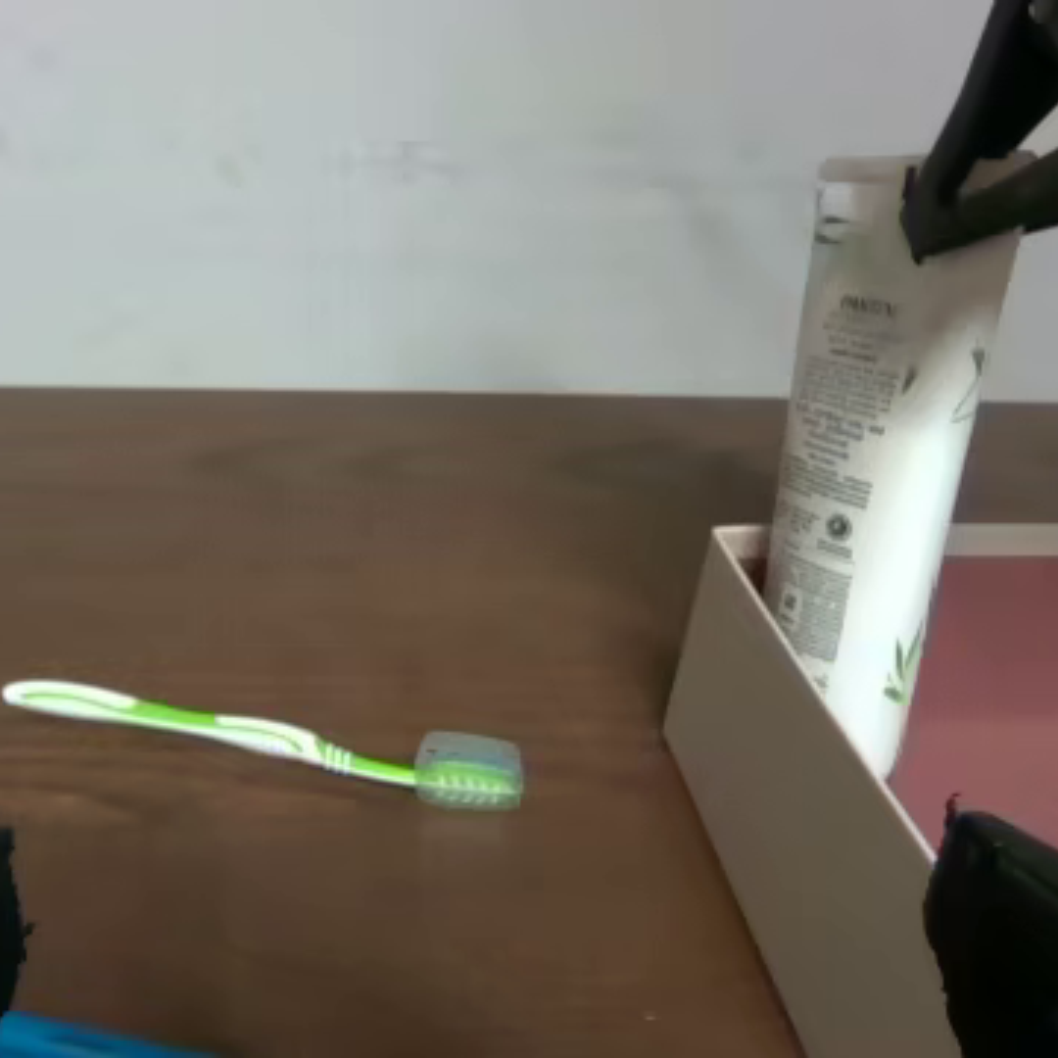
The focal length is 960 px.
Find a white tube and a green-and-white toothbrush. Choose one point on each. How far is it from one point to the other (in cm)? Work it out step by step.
White tube: pixel (897, 312), depth ≈ 24.7 cm
Green-and-white toothbrush: pixel (465, 777), depth ≈ 31.9 cm
Gap across the image ≈ 17.8 cm
Depth gap = 31.9 − 24.7 = 7.2 cm
Distance = √(gap across the image² + depth gap²) = √(17.8² + 7.2²) = 19.2 cm
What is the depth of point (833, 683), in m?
0.284
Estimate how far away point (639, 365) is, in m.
0.636
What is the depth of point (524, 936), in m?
0.284
